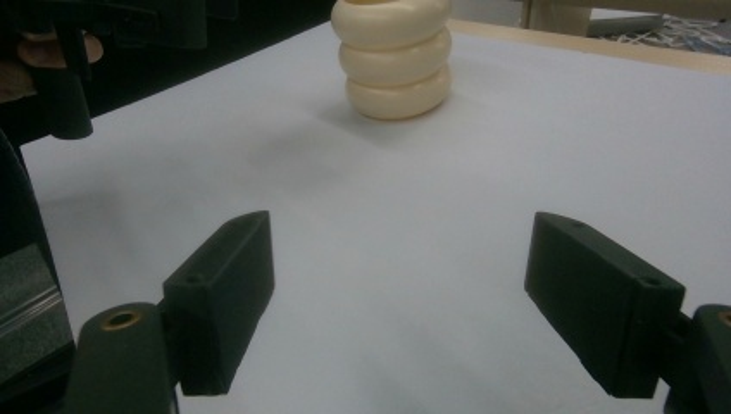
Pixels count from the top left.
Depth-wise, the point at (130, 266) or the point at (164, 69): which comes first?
The point at (130, 266).
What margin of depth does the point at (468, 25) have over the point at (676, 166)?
32.2 centimeters.
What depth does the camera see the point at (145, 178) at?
33.8 centimeters.
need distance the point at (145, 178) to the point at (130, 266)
11.1 centimeters.
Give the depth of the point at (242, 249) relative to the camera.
8.1 centimeters.
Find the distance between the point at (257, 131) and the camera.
37.2 centimeters.
